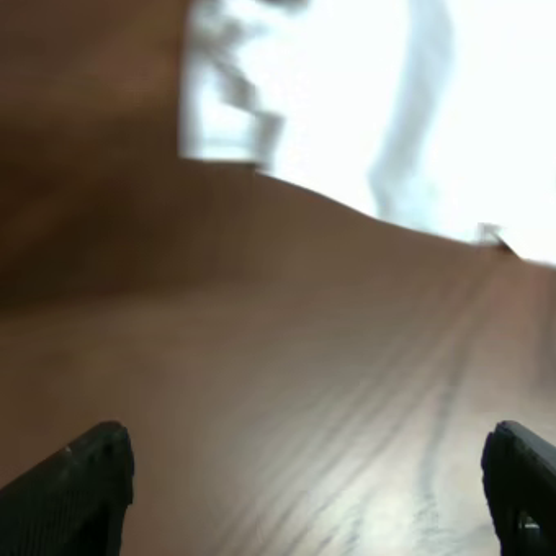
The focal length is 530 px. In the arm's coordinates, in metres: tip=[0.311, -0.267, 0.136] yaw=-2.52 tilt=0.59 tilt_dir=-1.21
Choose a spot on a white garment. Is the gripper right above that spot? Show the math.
White garment: at (545, 108)
Spot straight below the gripper: (254, 374)
Offset right in the image ≈ 0.144 m
Offset up in the image ≈ 0.132 m
Image right, in the arm's axes = (cos(yaw), sin(yaw)) = (cos(-2.52), sin(-2.52)) = (-0.813, -0.582)
Image up, in the arm's axes = (-sin(yaw), cos(yaw)) = (0.582, -0.813)
Move = offset right * image right + offset up * image up = 0.144 * (-0.813, -0.582) + 0.132 * (0.582, -0.813) = (-0.040, -0.191) m
New position = tip + move = (0.311, -0.267) + (-0.040, -0.191) = (0.271, -0.458) m
Length of the move = sqrt((-0.040)^2 + (-0.191)^2) = 0.195 m
Lined up (within 0.02 m)? 0.195 >= 0.02, so no
